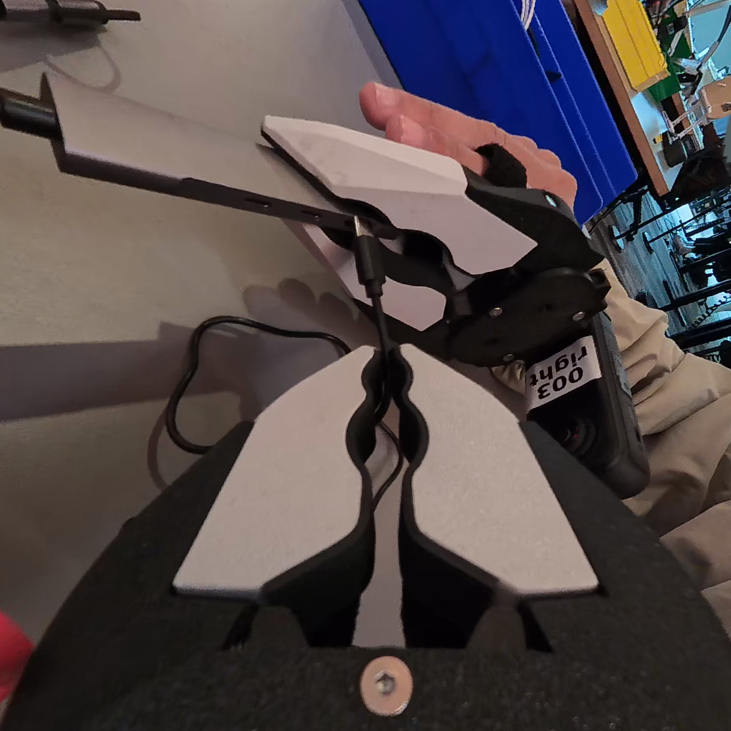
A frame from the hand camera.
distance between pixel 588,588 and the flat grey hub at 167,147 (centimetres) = 12.5
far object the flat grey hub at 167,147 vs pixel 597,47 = pixel 597,47
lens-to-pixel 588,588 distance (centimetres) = 5.9
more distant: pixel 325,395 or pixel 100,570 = pixel 325,395
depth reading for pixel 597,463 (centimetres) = 15.6
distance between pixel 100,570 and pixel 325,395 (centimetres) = 5.4
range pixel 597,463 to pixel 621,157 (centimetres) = 44.5
